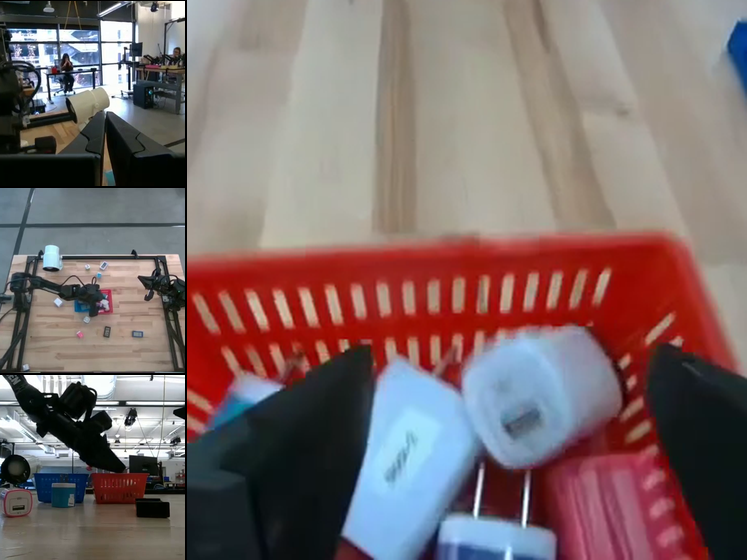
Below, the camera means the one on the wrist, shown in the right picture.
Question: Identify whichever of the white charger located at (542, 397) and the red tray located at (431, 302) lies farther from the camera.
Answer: Between the white charger located at (542, 397) and the red tray located at (431, 302), the more distant from the lens is the red tray.

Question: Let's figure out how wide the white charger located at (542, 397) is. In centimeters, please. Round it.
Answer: In reality, the white charger located at (542, 397) is 4 centimeters wide.

